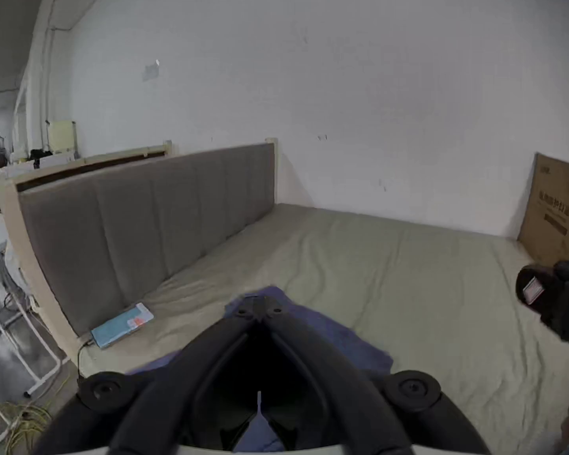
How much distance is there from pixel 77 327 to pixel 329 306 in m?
0.616

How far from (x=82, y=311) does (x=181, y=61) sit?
64.61 inches

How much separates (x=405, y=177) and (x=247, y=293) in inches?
36.83

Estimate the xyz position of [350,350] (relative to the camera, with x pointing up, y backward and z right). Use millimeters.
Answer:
(-258, -420, 143)

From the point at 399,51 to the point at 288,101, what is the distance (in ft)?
2.151

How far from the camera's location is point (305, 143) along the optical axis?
1.145m

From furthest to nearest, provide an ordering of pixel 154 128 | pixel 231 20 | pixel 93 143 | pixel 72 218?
pixel 93 143 > pixel 154 128 > pixel 231 20 > pixel 72 218

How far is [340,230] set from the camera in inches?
38.35

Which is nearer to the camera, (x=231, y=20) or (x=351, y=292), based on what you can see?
(x=351, y=292)

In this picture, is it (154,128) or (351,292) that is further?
(154,128)

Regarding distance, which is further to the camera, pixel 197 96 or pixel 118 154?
pixel 197 96

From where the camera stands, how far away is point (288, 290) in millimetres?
604

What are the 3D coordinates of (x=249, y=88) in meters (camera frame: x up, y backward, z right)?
(0.806, -1.121, -0.186)

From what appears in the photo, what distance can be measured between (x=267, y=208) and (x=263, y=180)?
161 millimetres

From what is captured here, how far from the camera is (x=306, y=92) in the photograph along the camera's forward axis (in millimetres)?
1031

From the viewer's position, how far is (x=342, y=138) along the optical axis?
1067 mm

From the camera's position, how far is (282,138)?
1178mm

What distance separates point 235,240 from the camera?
866 mm

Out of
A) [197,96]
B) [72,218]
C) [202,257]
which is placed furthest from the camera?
[197,96]

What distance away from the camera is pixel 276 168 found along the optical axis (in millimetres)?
1257

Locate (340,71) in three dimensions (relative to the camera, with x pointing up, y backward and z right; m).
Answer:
(0.767, -0.926, 0.305)

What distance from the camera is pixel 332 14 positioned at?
31.11 inches

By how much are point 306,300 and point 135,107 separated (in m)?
2.063
